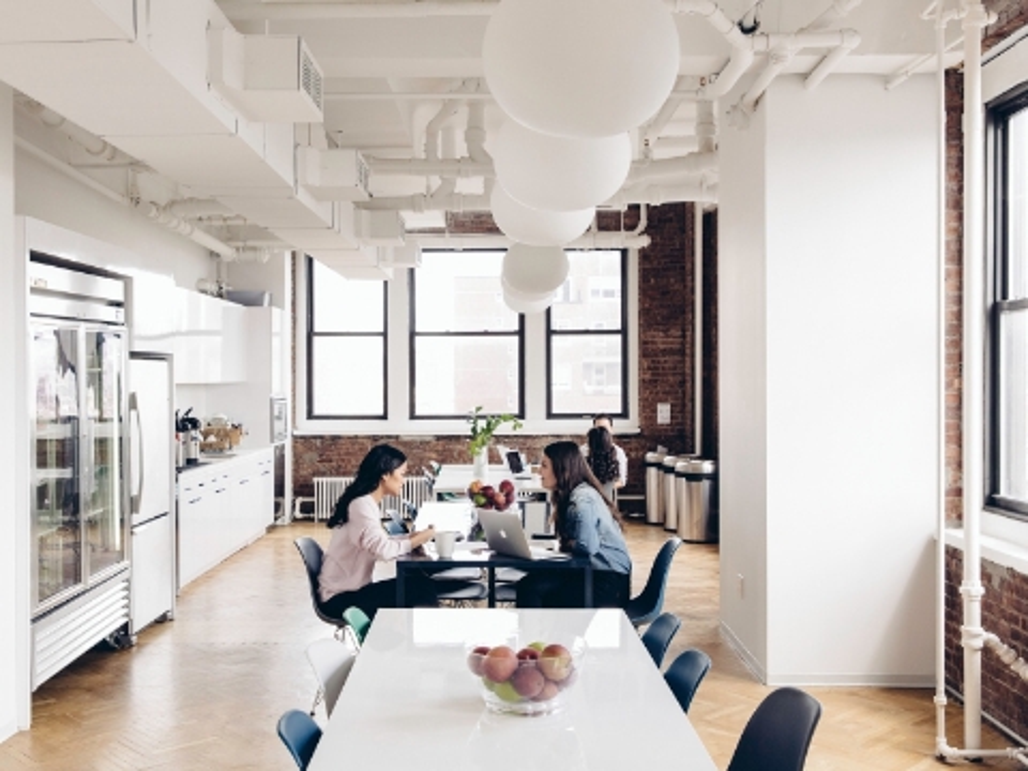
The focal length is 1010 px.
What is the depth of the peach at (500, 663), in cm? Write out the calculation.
Edge pixels: (500, 645), (500, 682)
True size ≈ 9.2 cm
Apparent size = 682 - 645 = 37 px
Distance = focal length × true size / apparent size = 1010 × 9.2 / 37 = 251.1 cm
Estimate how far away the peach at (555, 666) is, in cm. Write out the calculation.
Edge pixels: (555, 643), (555, 683)
True size ≈ 9.9 cm
Apparent size = 683 - 643 = 40 px
Distance = focal length × true size / apparent size = 1010 × 9.9 / 40 = 250.0 cm
